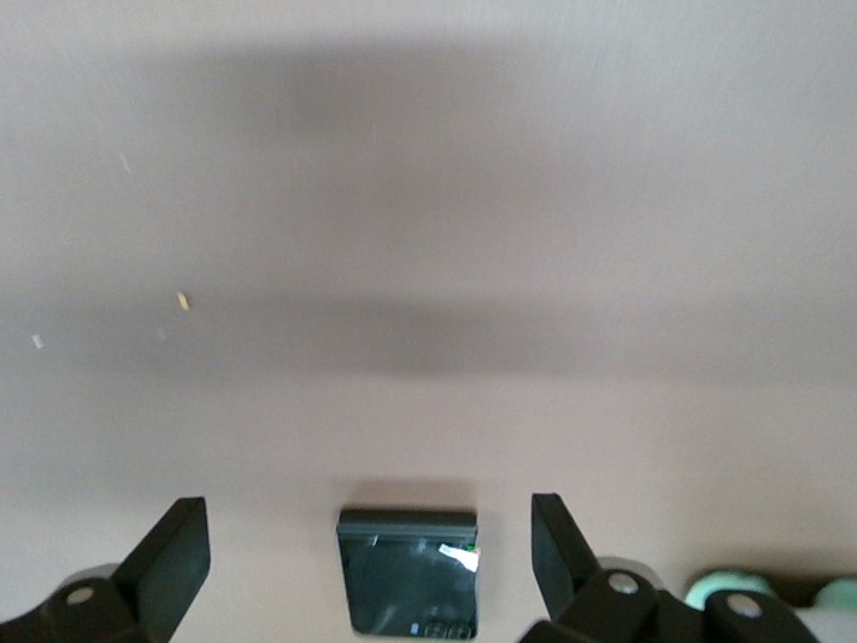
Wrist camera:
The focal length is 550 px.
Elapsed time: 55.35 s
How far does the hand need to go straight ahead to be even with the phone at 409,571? 11.3 centimeters
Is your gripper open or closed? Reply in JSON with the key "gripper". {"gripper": "open"}
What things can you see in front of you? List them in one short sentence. I can see a dark, glossy phone-like device, a few tiny flecks on a pale surface, two rounded mint-green objects at the lower right, and my black gripper fingers.
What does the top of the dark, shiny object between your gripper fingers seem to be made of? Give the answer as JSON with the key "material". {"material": "glass or glossy plastic"}
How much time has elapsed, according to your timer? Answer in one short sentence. The elapsed time is 55.35 s.
